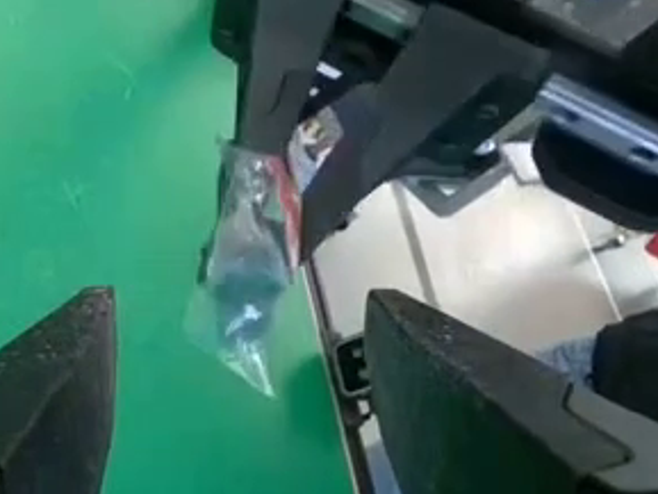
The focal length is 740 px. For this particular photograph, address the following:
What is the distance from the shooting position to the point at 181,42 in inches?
26.15

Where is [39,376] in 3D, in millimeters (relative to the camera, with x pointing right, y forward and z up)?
(-29, 72, -13)

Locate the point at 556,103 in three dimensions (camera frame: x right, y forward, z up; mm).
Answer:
(53, 187, 35)

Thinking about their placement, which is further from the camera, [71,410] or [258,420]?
[258,420]

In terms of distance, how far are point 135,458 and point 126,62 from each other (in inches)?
12.74

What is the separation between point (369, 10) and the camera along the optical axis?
18.1 centimetres

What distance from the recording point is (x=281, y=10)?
0.160m

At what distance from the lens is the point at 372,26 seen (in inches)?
7.36

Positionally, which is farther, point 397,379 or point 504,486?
point 397,379

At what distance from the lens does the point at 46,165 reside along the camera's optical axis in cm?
47.6

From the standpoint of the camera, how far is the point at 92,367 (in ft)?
0.270

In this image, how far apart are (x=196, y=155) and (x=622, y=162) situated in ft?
1.445

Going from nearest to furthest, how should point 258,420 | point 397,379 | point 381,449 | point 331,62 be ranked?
1. point 397,379
2. point 331,62
3. point 258,420
4. point 381,449

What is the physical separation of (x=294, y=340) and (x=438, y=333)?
516mm

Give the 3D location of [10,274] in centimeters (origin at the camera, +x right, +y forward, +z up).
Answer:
(-19.1, 41.8, -1.8)

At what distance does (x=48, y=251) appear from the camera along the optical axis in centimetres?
44.8

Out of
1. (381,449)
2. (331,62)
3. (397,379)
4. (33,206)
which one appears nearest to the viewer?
(397,379)

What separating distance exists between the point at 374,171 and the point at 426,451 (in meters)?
0.086

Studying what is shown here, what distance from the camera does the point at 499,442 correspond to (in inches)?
3.03

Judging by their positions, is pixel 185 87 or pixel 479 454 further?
pixel 185 87

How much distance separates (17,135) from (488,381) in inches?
17.91

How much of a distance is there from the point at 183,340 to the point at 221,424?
0.203 feet

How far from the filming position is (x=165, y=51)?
0.640 meters
